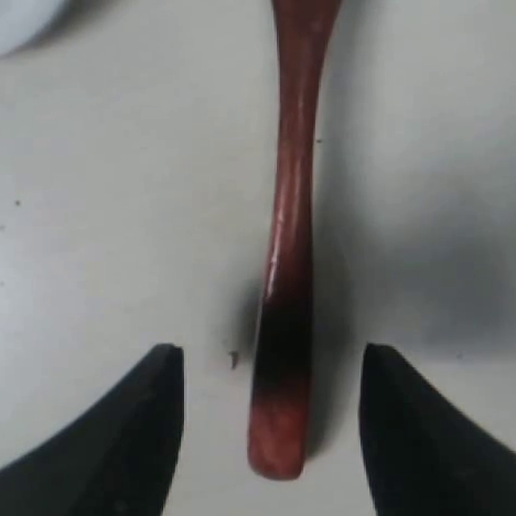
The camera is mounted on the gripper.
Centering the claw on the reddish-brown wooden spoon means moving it 7 mm right and 75 mm up.
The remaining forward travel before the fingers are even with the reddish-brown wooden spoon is 25 mm.
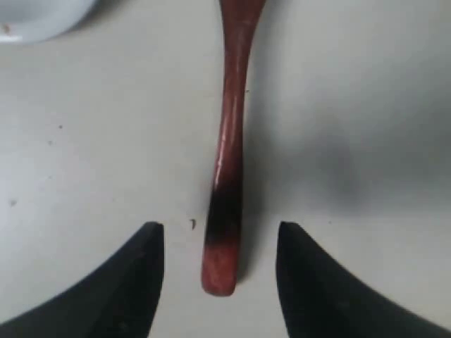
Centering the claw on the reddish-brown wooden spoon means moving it 7 mm right and 75 mm up.
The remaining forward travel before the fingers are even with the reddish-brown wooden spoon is 30 mm.
